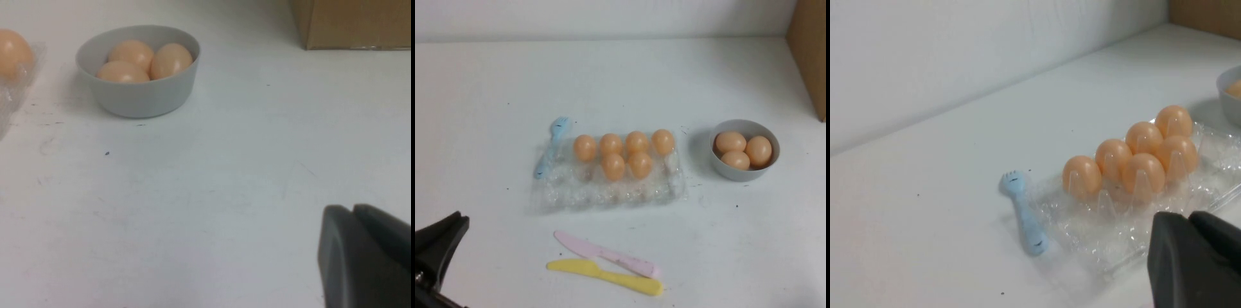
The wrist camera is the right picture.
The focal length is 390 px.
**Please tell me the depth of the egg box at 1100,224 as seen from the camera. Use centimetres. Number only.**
40.3

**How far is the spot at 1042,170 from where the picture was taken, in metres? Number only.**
0.520

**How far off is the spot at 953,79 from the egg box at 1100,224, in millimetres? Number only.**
460

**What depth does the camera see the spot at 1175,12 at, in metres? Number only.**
0.884

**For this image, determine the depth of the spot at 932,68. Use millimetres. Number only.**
715

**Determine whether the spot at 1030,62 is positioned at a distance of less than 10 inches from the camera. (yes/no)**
no

